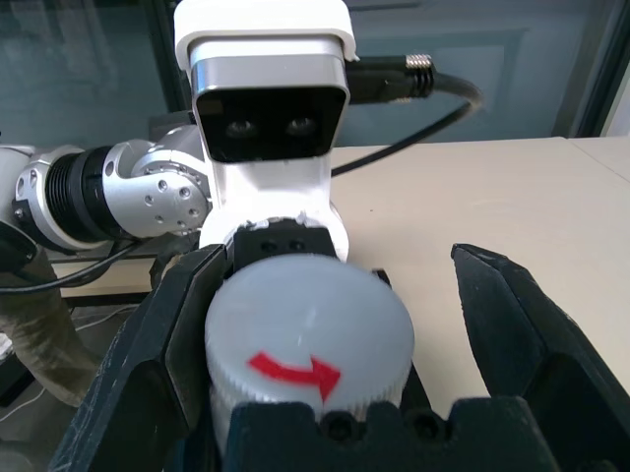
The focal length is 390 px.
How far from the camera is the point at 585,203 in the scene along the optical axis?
18.74 inches

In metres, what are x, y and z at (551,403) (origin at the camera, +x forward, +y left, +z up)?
(0.077, -0.048, -0.033)

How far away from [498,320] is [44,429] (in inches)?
37.26

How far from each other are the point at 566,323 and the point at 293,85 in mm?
104

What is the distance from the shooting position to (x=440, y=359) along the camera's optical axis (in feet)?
0.97

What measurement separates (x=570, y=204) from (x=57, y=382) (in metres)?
0.92

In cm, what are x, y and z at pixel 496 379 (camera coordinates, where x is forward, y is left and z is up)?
(9.3, -4.5, -3.5)

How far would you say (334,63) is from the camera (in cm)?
13.5

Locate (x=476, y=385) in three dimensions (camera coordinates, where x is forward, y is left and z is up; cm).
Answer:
(27.4, -11.9, -10.7)

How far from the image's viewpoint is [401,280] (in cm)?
37.7

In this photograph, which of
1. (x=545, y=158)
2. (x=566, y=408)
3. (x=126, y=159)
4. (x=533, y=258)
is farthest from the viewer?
(x=545, y=158)

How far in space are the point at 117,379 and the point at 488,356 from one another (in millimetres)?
85

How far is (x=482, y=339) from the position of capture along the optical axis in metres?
0.10

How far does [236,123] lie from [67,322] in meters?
0.78

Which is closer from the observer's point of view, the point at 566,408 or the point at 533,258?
the point at 566,408

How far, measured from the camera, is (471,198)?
505 millimetres

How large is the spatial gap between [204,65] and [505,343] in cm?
12.4

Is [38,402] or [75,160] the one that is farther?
[38,402]

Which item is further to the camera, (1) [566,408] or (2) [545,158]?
(2) [545,158]

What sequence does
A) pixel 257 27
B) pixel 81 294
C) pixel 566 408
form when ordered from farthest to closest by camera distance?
pixel 81 294 > pixel 257 27 > pixel 566 408

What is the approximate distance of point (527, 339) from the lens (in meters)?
0.08

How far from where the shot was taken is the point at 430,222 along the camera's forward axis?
1.516 feet

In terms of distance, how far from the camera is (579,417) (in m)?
0.07
